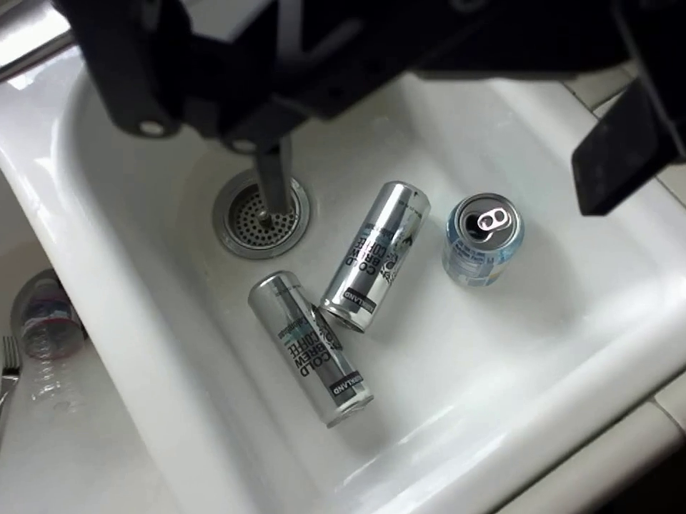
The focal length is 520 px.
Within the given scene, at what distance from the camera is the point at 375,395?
16.39 inches

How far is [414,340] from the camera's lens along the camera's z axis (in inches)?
16.88

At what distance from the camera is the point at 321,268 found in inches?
17.48

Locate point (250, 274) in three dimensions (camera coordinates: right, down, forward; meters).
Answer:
(-0.078, 0.015, 0.442)

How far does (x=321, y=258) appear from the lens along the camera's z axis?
1.465 ft

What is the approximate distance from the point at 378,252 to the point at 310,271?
0.230ft

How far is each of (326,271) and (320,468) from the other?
0.510 ft

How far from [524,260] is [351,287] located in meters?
0.147

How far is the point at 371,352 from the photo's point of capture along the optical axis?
427 mm

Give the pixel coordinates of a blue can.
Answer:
(479,260)

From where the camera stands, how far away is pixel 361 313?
0.398 m

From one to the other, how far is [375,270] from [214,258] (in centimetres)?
14.2

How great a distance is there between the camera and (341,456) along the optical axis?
0.401 metres

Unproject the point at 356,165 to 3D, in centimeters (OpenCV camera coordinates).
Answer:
(1.2, -8.2, 47.1)

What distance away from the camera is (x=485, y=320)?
0.429 meters
